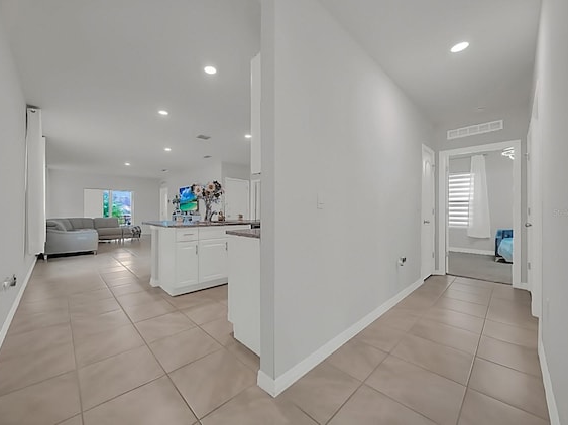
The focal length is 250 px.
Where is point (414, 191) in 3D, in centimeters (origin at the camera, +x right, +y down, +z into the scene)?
(174, -28, 345)

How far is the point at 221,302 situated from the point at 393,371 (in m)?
1.91

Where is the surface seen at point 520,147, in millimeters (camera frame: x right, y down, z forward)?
(3414, -946, 3835)

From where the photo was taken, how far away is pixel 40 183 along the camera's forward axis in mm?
3511

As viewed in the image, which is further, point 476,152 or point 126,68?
point 476,152

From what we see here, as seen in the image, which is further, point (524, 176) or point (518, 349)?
point (524, 176)

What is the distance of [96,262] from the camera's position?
5.10m

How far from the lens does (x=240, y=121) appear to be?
429 cm

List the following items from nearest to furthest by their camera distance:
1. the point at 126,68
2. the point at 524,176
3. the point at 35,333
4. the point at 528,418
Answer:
the point at 528,418
the point at 35,333
the point at 126,68
the point at 524,176

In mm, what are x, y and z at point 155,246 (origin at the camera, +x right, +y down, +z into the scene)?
(-1877, 493, 3492)

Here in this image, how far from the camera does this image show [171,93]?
3.16m

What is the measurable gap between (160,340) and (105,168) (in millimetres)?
8715

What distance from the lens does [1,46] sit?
1858mm

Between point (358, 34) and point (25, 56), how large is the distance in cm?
322

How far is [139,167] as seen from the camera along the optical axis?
836 cm

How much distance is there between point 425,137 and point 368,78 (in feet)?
6.58

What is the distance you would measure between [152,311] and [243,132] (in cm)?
360

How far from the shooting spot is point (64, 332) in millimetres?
2097

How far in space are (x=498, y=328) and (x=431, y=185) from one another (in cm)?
240

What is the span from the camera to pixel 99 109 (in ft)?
11.7

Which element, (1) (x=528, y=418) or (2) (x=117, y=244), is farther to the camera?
(2) (x=117, y=244)

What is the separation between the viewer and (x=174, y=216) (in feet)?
15.5

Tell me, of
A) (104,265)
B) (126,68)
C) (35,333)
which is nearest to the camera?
(35,333)
